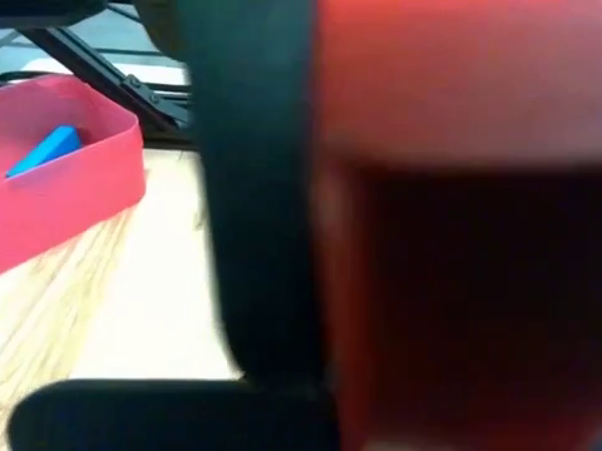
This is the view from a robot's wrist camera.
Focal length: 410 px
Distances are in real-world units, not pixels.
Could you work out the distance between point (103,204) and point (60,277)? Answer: 6.3cm
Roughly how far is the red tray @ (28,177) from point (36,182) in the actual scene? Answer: 0.7cm
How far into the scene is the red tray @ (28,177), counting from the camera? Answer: 27.0cm
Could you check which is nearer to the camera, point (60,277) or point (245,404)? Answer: point (245,404)
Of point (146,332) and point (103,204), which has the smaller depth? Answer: point (146,332)
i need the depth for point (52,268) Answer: 29.9cm
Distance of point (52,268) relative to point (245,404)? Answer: 31.4cm
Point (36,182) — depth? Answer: 27.6cm
